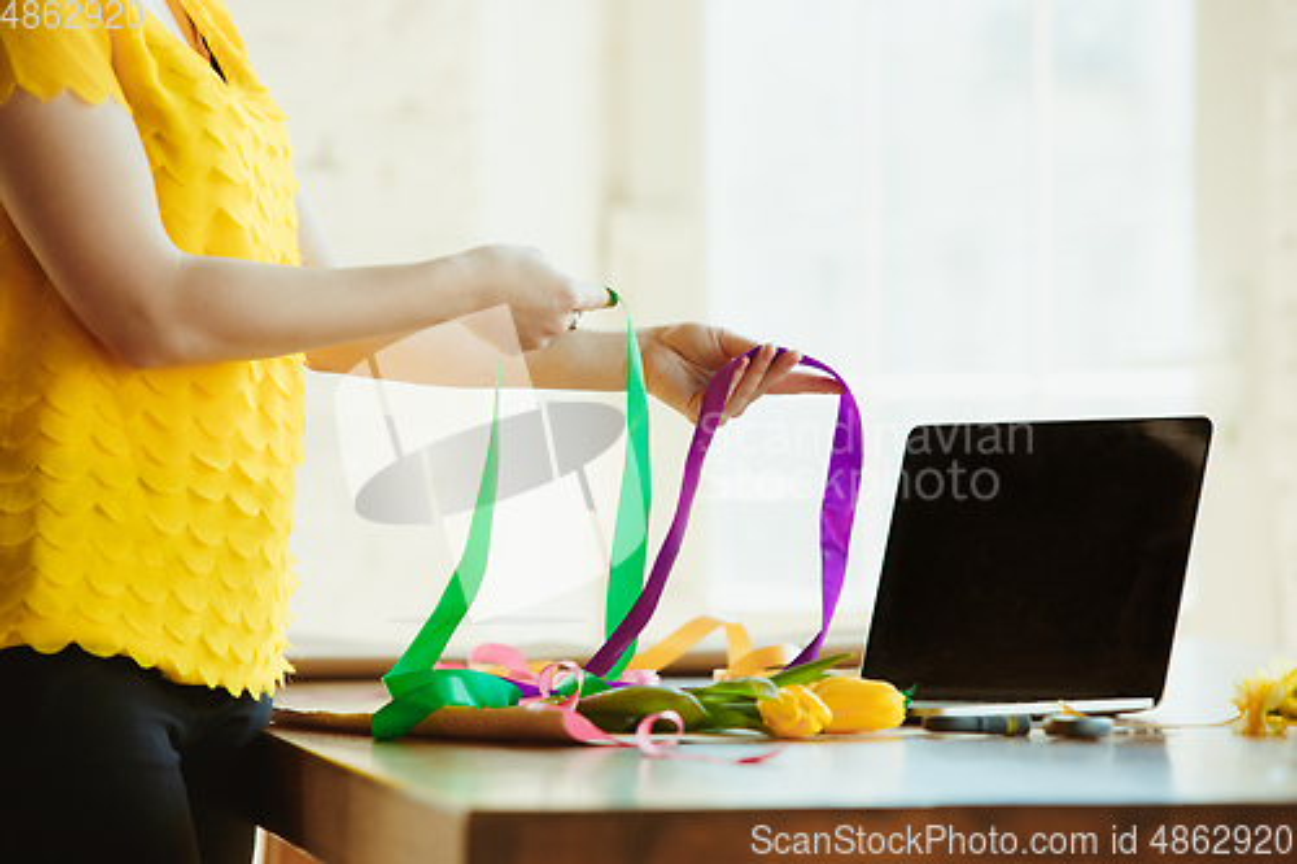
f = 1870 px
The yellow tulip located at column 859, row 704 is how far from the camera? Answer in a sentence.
The yellow tulip located at column 859, row 704 sits 1.39 metres from the camera.

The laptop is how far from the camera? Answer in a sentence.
The laptop sits 1.50 metres from the camera.

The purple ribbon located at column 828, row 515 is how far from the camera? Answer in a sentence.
The purple ribbon located at column 828, row 515 sits 1.64 metres from the camera.

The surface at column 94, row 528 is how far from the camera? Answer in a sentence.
The surface at column 94, row 528 sits 1.37 metres from the camera.

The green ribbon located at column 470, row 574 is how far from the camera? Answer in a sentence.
The green ribbon located at column 470, row 574 sits 1.50 metres from the camera.

